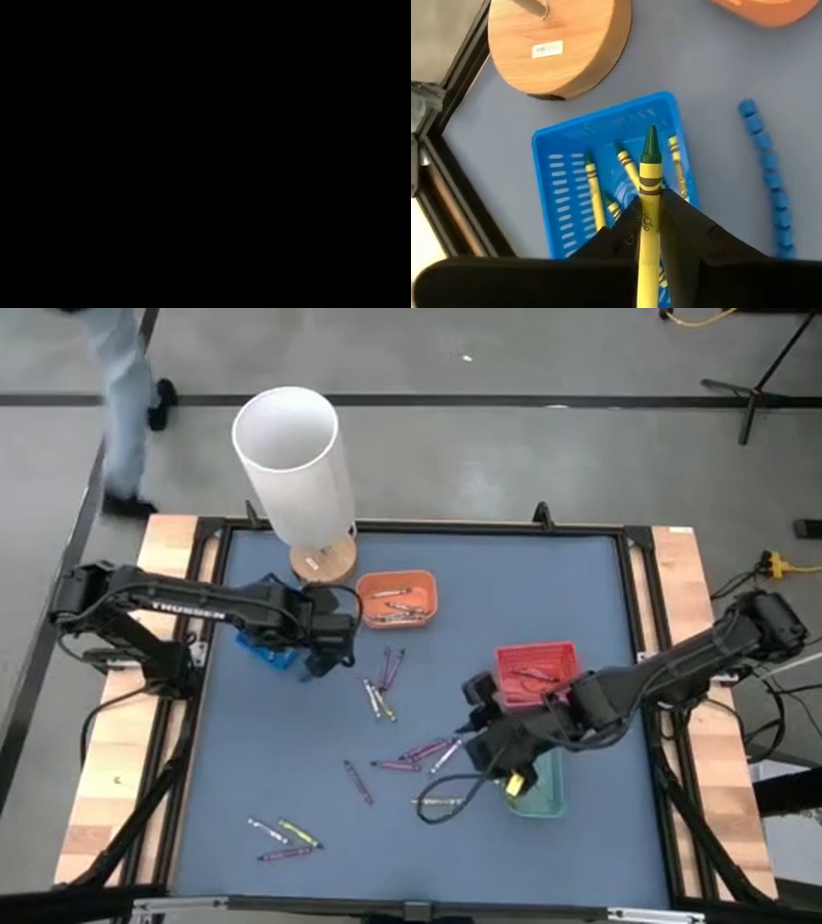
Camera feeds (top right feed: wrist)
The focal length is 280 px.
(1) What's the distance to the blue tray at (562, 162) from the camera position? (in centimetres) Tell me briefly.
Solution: 22.9 centimeters.
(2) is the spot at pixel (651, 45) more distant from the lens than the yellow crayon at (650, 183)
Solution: Yes.
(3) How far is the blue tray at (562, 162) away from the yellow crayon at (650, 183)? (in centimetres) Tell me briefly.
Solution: I get 14.0 centimeters.
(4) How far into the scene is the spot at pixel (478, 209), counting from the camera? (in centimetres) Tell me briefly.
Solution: Its depth is about 31.6 centimeters.
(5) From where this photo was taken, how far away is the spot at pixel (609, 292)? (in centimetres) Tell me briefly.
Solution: The depth is 3.5 centimeters.
